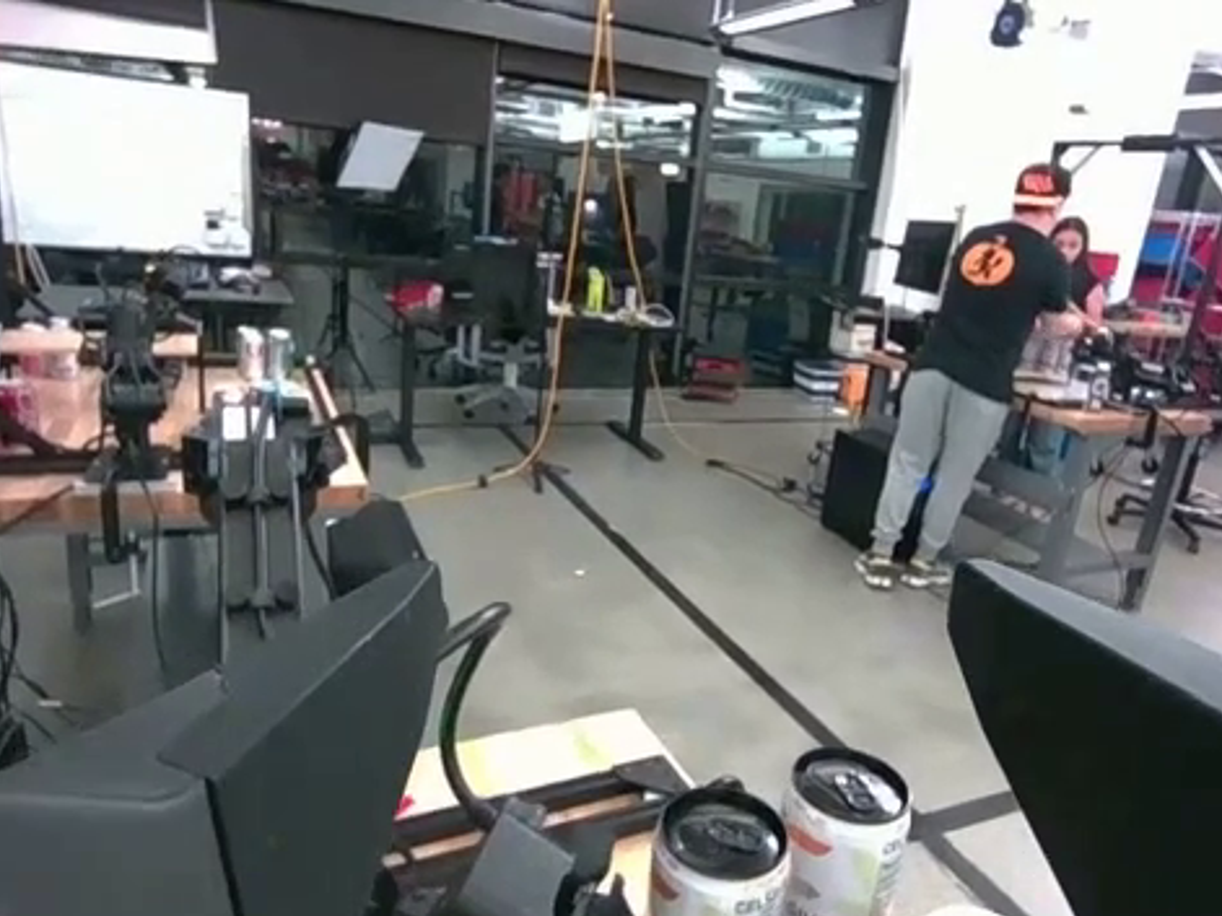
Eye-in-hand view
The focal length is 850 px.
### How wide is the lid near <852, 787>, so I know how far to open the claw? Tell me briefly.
Maybe 5.1 cm.

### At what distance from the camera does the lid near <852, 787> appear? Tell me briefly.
Around 38.7 cm.

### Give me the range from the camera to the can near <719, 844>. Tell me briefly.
34.3 cm from the camera.

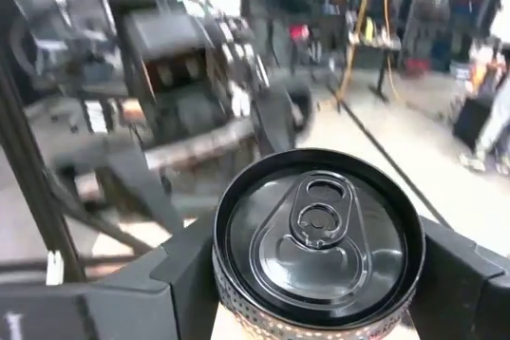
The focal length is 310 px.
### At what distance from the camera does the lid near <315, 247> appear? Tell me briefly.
Around 7.8 cm.

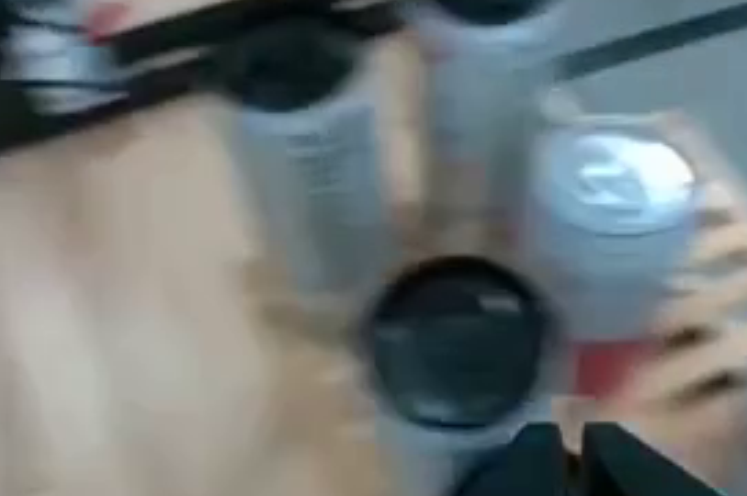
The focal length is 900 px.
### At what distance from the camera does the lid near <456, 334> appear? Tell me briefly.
Around 24.3 cm.

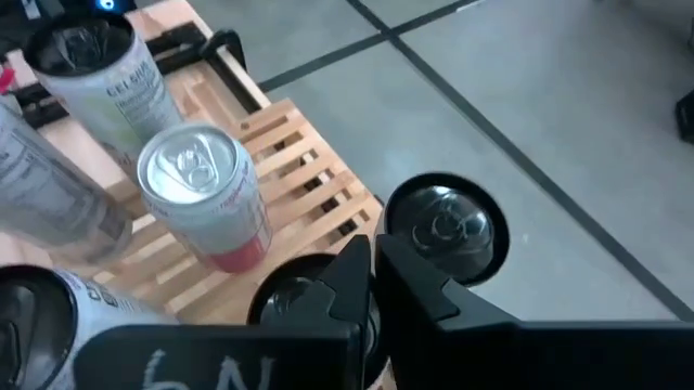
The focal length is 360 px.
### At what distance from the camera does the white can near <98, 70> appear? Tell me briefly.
Around 18.2 cm.

